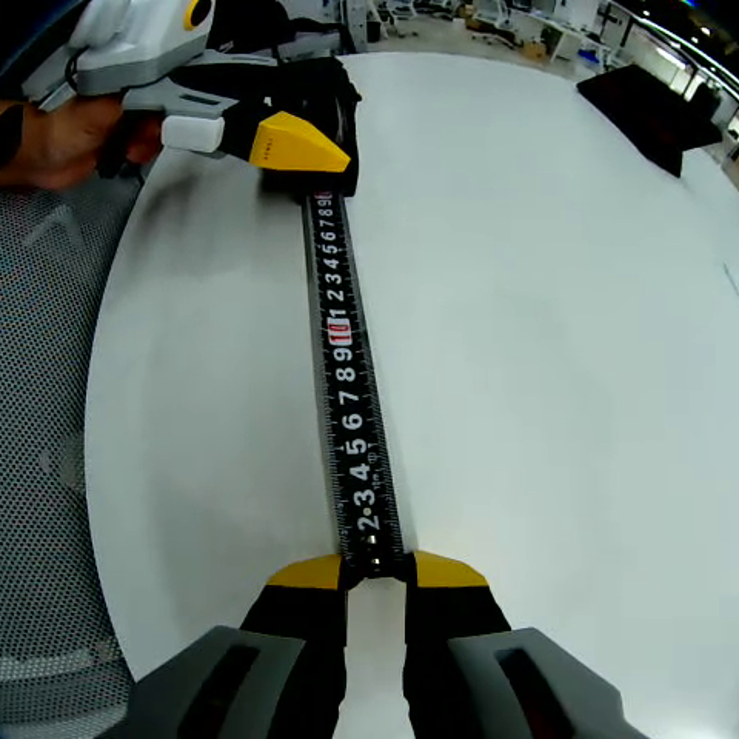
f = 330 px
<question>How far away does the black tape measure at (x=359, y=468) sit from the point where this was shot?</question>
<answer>around 11.2 centimetres</answer>
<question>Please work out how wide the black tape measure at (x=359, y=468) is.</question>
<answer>around 2.2 centimetres</answer>
